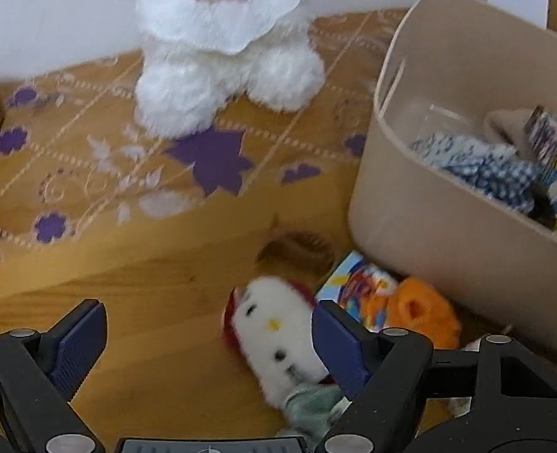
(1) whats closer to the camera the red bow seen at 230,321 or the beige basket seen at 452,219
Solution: the beige basket
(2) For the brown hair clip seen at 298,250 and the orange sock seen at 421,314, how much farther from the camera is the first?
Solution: approximately 1.9 inches
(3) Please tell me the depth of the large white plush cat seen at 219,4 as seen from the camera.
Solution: approximately 11.4 inches
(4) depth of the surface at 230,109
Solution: approximately 15.0 inches
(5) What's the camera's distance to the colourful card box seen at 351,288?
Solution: approximately 11.0 inches
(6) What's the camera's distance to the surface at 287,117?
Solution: approximately 15.0 inches
